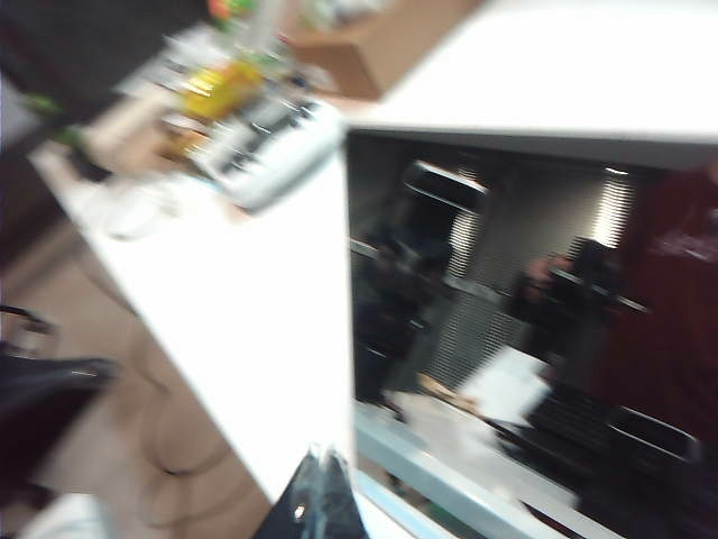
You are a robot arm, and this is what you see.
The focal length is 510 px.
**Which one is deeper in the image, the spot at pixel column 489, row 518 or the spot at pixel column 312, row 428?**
the spot at pixel column 312, row 428

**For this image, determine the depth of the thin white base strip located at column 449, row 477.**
30.3 cm

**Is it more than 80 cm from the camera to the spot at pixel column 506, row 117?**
no

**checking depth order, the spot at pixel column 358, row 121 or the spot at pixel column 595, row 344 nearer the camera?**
the spot at pixel column 595, row 344

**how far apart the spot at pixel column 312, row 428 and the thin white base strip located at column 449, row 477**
11.7 cm

